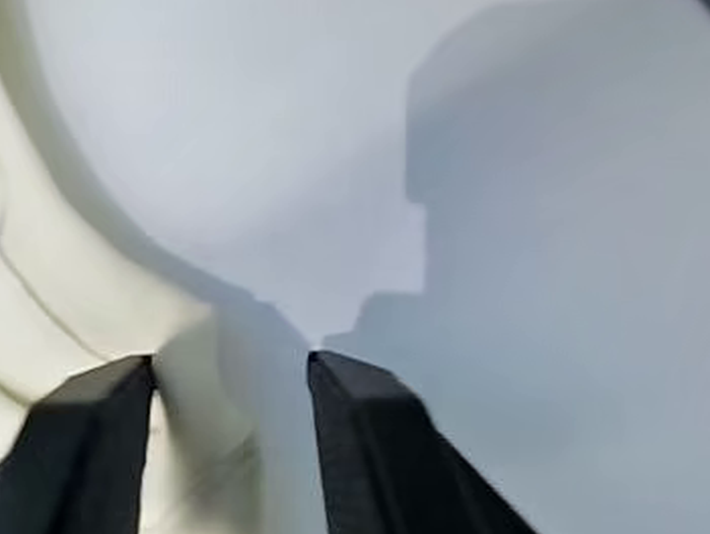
### How far does the camera sit from the point at (134, 210)? Roughly is fine. Answer in a sentence.
The camera is 0.12 metres from the point at (134, 210).

### Let me check the distance from the point at (228, 423) to the point at (69, 234). Roughly is fine. Tell me briefly.
Around 0.05 metres.

### what's the real distance the point at (157, 179) to the point at (457, 65)
Roughly is fine. Tell me briefly.
Just about 0.06 metres.

### For this image, determine the depth of the point at (457, 65). Roughly is fine. Tell me briefly.
0.12 metres or so.

